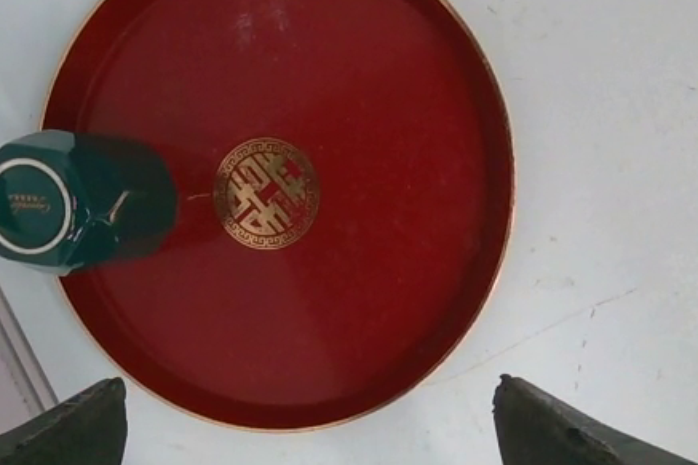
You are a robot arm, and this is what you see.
**Work out how far left or right the green mug at (66, 205) is from the claw. Give it in centimeters. Answer in JSON. Count right as positive.**
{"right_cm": -12.2}

**lateral delta fingertips to the red tray at (361, 88)
Give it in centimeters. Answer in JSON. Use signs: + is right.**
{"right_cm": 2.9}

**How much more must the gripper move forward for its fingers to be level with the green mug at (66, 205), in centimeters? Answer in JSON.**
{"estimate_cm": 15.6}

**What's the z-distance of the red tray at (361, 88) from the camera, in centimeters? Answer in JSON.**
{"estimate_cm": 37.6}

